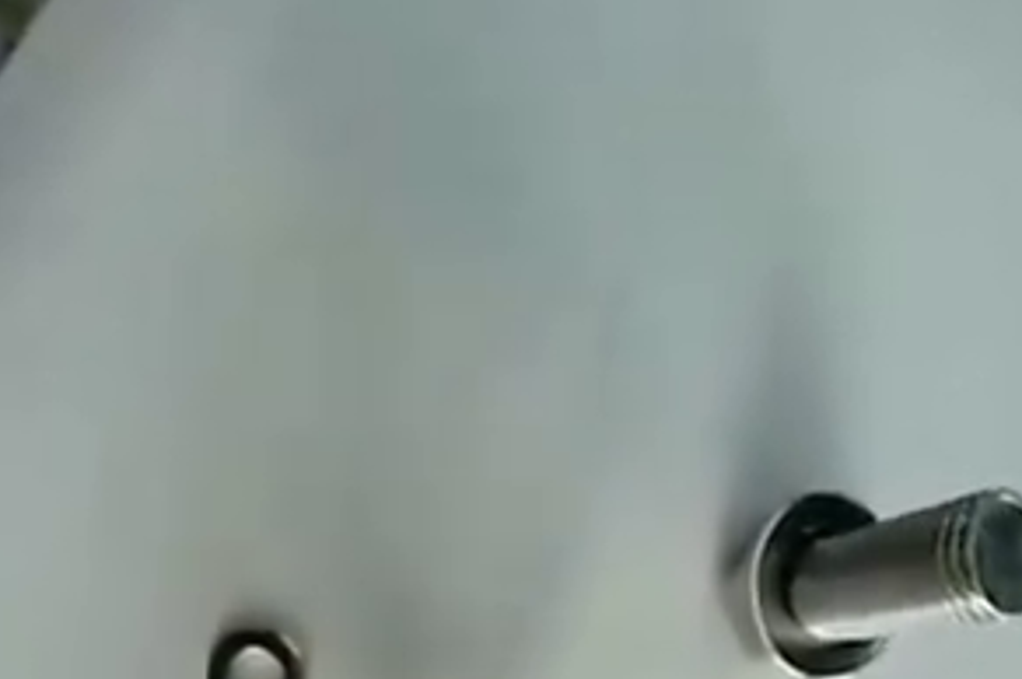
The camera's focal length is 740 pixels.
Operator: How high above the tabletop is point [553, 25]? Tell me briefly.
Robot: Its height is 0 millimeters.
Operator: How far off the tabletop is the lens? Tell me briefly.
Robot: It's 143 millimeters up.
